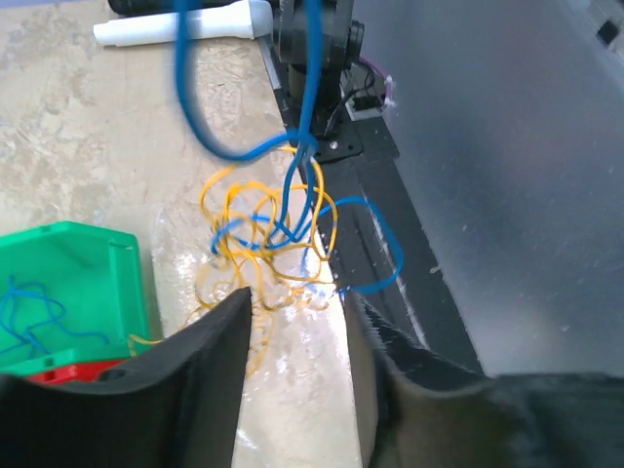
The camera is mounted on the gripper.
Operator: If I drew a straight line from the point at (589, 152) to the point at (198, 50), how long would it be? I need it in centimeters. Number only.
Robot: 53.0
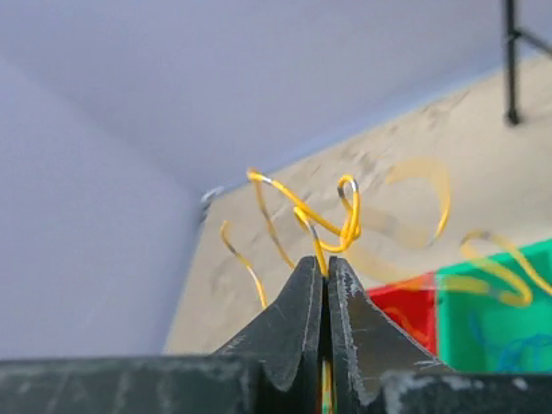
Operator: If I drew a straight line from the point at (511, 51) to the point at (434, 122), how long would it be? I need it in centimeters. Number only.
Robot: 22.1
